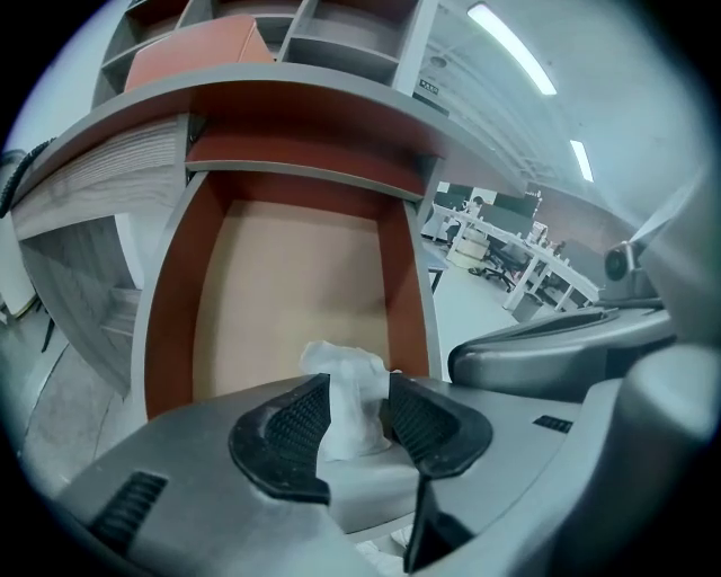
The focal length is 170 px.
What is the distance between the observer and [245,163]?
9.4 centimetres

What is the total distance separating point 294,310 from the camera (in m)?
0.137

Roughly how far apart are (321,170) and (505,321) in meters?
2.027

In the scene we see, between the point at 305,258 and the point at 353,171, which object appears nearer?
the point at 353,171

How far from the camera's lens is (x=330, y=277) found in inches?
6.16

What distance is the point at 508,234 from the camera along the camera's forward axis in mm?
1480

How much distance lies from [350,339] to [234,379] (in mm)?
101

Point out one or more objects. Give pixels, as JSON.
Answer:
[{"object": "open red-brown drawer", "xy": [170, 305]}]

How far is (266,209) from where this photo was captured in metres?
0.158

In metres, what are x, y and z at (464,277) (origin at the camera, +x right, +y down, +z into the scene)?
(1.437, -0.145, 2.053)

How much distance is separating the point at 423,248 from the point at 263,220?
0.157 m

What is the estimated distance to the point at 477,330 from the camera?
122.8 cm

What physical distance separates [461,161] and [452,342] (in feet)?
4.070

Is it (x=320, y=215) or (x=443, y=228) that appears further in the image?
(x=443, y=228)

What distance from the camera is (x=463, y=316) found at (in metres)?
1.359

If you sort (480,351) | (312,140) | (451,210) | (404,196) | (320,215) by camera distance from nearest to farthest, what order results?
(480,351)
(312,140)
(404,196)
(320,215)
(451,210)

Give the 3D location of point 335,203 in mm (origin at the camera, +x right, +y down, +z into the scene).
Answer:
(-25, -93, 172)

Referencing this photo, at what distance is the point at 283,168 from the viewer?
104 millimetres
